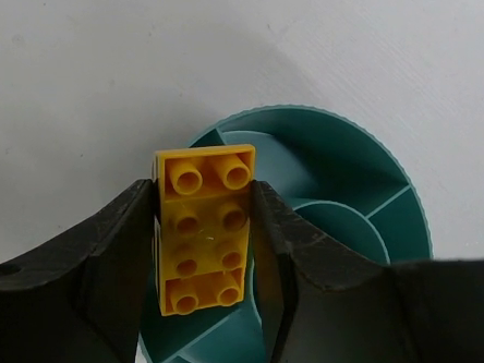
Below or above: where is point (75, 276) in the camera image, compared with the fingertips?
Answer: below
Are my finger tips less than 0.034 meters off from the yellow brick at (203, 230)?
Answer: yes
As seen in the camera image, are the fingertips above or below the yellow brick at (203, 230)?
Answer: above
